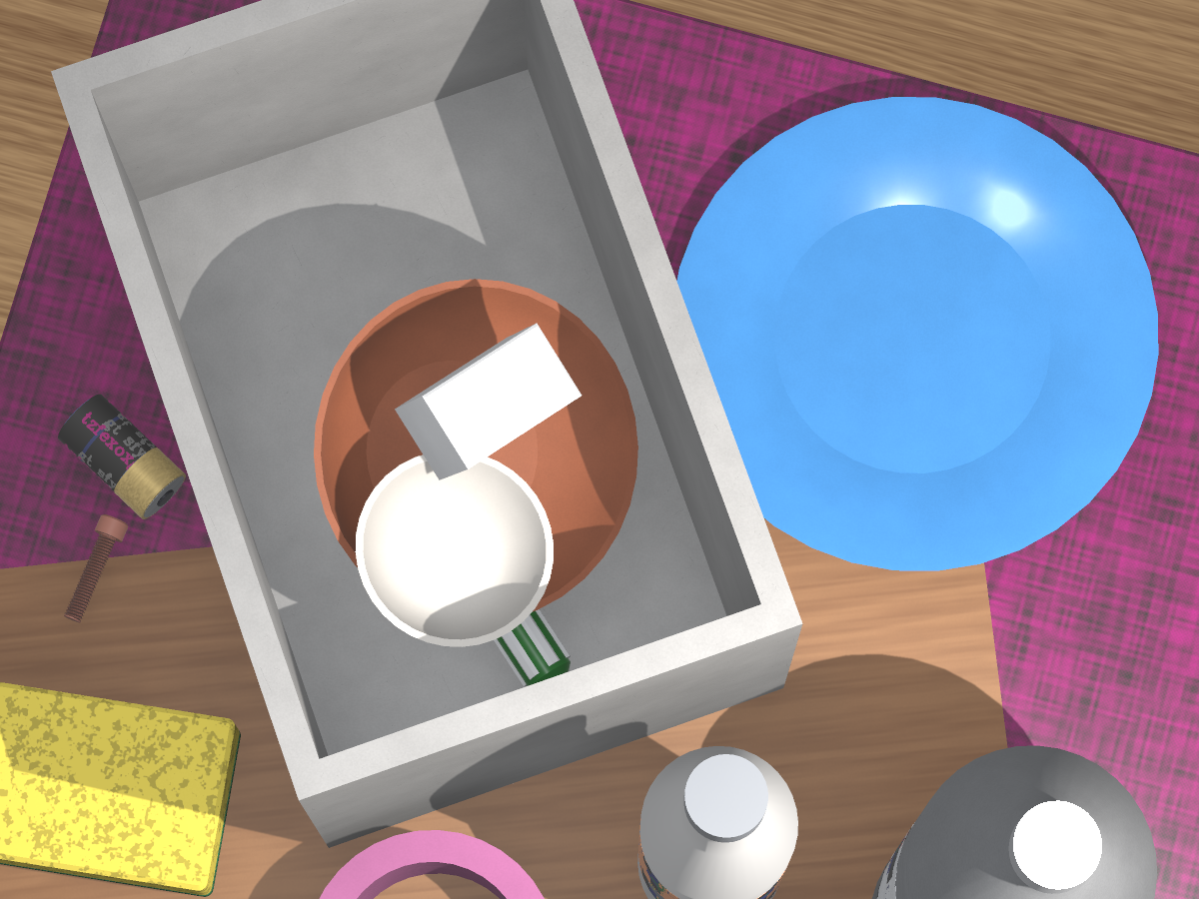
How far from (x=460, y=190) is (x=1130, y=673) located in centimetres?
34.9

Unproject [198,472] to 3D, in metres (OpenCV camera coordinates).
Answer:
(-0.152, 0.009, 1.557)

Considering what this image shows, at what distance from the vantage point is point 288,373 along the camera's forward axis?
1.74m

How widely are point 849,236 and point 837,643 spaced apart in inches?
6.88

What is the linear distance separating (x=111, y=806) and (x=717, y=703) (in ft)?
0.82

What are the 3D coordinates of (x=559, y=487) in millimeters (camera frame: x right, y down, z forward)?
(-17, 16, 1704)

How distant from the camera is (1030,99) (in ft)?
8.08

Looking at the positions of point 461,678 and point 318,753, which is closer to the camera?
point 318,753

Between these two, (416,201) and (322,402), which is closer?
(322,402)

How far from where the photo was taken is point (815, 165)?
1743mm

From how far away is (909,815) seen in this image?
5.580 feet

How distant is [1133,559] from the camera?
1723mm

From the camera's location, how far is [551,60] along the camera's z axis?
5.371ft

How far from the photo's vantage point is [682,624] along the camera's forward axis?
67.47 inches

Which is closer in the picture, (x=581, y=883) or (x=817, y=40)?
(x=581, y=883)

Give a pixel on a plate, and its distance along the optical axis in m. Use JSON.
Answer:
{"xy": [922, 331], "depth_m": 1.738}

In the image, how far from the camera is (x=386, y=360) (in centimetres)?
167.6

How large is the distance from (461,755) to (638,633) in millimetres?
166
